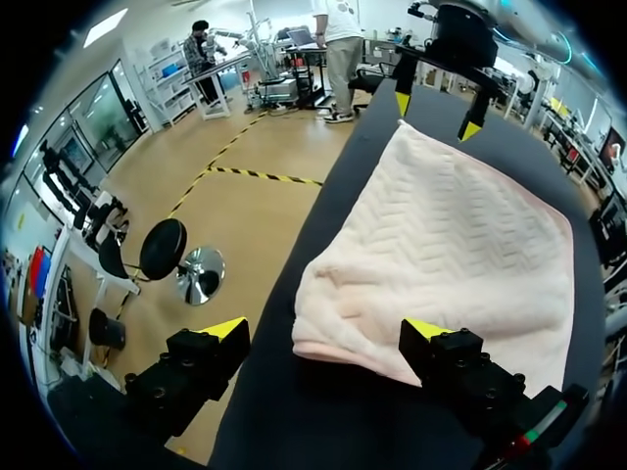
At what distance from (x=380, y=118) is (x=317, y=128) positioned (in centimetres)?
161.1

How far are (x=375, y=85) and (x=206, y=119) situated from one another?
2403mm

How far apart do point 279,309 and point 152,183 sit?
2.533 metres

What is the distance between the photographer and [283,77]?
6.149ft

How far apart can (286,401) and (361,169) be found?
0.289 metres

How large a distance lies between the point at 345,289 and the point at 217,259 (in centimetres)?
115.9

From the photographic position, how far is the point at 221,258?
112.4 cm

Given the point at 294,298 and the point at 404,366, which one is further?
the point at 294,298

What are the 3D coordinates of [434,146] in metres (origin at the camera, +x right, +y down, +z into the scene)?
(0.176, -0.154, 0.267)

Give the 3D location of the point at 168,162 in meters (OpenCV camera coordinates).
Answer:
(-1.873, -0.996, 1.853)

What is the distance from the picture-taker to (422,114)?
1.196 feet

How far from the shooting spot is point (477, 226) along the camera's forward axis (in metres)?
0.202

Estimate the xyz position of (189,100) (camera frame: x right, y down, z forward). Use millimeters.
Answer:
(-2558, -2769, 2643)

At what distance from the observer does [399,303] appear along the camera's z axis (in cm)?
15.5

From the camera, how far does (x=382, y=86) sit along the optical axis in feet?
1.528

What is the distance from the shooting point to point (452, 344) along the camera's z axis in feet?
0.205

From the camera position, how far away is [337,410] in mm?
136

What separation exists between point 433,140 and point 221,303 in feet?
3.768

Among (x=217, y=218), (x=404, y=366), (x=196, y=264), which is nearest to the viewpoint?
(x=404, y=366)

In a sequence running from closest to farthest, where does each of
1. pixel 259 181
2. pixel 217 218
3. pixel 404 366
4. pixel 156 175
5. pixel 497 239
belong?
pixel 404 366, pixel 497 239, pixel 217 218, pixel 259 181, pixel 156 175

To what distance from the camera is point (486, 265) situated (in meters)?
0.179

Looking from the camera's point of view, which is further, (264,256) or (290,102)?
(290,102)
